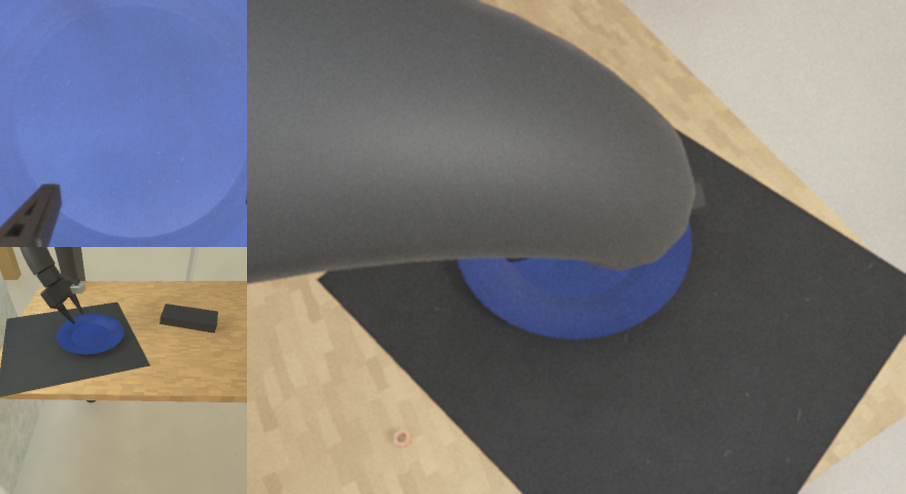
How much is the distance from the spot at 196,152 to the plate at 120,117 (millimeters)? No need to be exact.
=> 49 mm
please estimate depth for the plate at 120,117
Give it in millimeters. No need to be exact.
=> 156 mm
Find the distance between the spot at 117,40 and the camera. Give it in millimeters. No need to be exact.
=> 162 mm
how far is it the spot at 62,111 to the spot at 2,153
Give it in millimeters. No need to be exact.
=> 40 mm
Depth of the spot at 2,153 from the viewer (millimeters)? No need to be exact.
=> 146 mm
Using depth, how far is the spot at 59,64 from the spot at 112,1 (millimeters)? No need to be exact.
=> 52 mm
Looking at this photo, what's the depth of the spot at 59,64 (millimeters)? No need to be exact.
=> 158 mm
Distance between the spot at 157,126 and the spot at 117,40 please
Give it in millimeters. No need to be exact.
=> 59 mm
